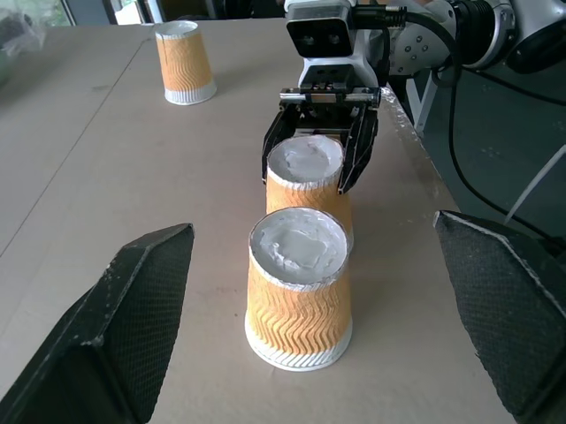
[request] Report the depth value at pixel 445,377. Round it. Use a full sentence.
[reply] The camera sees pixel 445,377 at a depth of 0.21 m.
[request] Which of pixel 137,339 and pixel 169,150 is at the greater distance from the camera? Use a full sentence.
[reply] Depth comparison of pixel 137,339 and pixel 169,150: the farther is pixel 169,150.
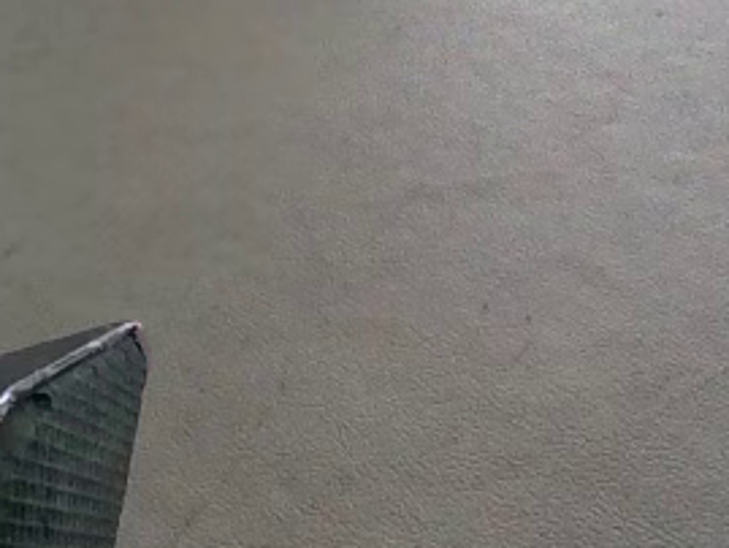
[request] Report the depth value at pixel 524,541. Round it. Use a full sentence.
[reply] The camera sees pixel 524,541 at a depth of 0.10 m.
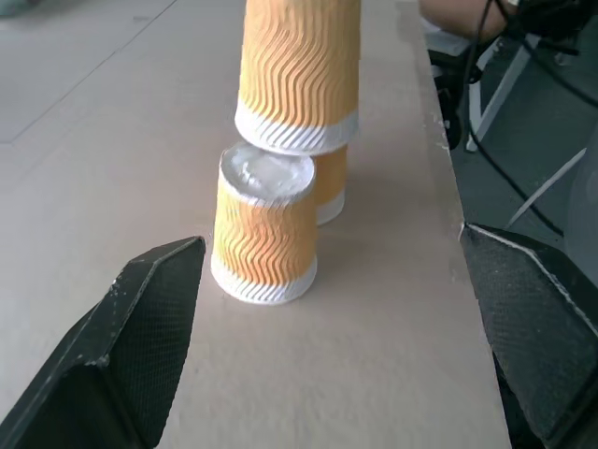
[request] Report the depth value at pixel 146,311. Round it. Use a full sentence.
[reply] The camera sees pixel 146,311 at a depth of 0.07 m.
